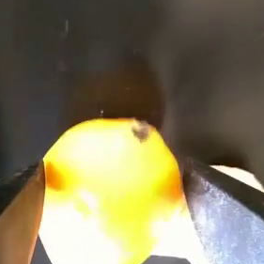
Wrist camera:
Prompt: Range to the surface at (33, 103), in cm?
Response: 12.2 centimetres.

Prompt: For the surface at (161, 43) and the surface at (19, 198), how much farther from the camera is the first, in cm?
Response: 3.9 centimetres.

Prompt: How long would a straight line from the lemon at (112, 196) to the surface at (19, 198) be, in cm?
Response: 3.1 centimetres.

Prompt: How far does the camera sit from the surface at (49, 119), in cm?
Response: 12.6 centimetres.

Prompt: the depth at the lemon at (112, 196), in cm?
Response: 9.4 centimetres.

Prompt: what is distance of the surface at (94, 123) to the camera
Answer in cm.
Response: 10.3 centimetres.

